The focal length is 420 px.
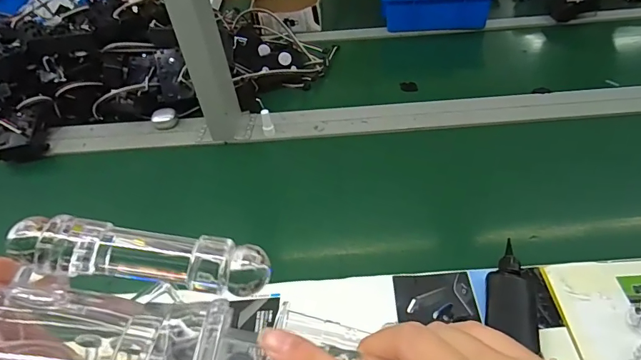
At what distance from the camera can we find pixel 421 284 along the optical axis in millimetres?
515

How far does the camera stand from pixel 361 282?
52.3 cm

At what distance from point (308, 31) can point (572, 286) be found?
838 millimetres

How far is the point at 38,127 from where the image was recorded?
31.68 inches

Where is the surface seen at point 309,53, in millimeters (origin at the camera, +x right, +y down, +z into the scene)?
(-24, -286, 946)

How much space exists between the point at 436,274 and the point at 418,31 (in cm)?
71.4

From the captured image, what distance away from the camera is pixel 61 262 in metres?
0.165

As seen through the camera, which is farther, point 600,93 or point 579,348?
point 600,93

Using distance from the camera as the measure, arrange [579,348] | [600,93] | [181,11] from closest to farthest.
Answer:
[579,348]
[181,11]
[600,93]

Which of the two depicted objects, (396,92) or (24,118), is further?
(396,92)

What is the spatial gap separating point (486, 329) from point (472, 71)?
87.0 centimetres

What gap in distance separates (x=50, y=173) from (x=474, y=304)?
30.41 inches

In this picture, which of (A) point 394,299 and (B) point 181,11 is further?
(B) point 181,11

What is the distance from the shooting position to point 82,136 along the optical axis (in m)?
0.829

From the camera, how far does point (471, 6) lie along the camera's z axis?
3.245 feet

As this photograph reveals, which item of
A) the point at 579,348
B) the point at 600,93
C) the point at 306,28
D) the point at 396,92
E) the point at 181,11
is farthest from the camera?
the point at 306,28

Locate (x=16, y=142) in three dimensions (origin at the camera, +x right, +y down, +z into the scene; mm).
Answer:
(-509, -65, 755)

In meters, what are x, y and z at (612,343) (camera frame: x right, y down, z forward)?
(0.313, 0.176, 0.439)

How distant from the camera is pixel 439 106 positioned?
2.562ft

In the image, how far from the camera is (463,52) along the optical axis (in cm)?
99.0

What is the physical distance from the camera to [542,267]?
514mm

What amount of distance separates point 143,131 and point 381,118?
1.486 feet

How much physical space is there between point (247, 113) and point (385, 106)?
0.266 metres
